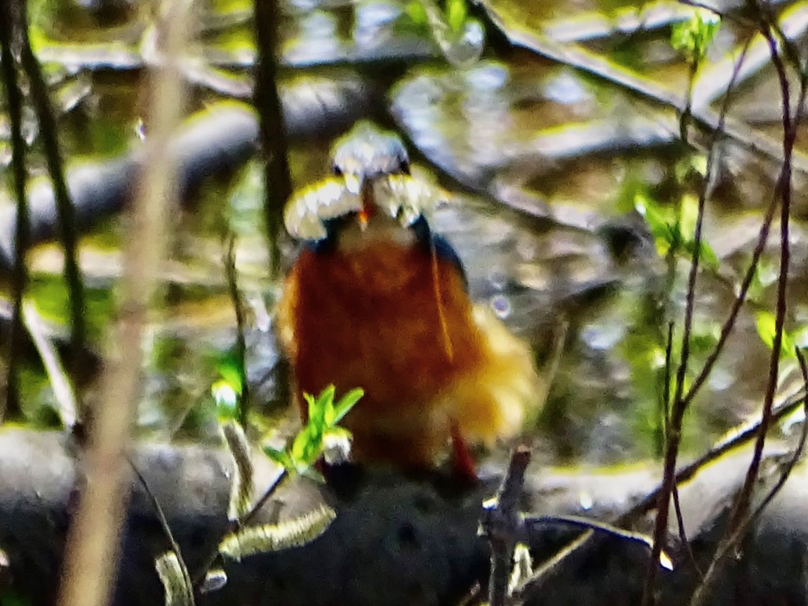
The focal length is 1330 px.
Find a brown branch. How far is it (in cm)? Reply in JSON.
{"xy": [238, 329], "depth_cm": 48.2}
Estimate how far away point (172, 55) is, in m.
0.250
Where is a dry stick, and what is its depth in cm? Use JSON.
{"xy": [783, 277], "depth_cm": 41.6}
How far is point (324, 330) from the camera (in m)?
0.498
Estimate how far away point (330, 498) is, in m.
0.476
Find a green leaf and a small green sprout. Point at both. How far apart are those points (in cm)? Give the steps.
Green leaf: pixel (657, 221), depth ≈ 47.1 cm
Small green sprout: pixel (317, 431), depth ≈ 43.2 cm
Difference across the image ≈ 13.7 cm
Depth difference = 47.1 - 43.2 = 3.9 cm
Distance = √(difference across the image² + depth difference²) = √(13.7² + 3.9²) = 14.2 cm
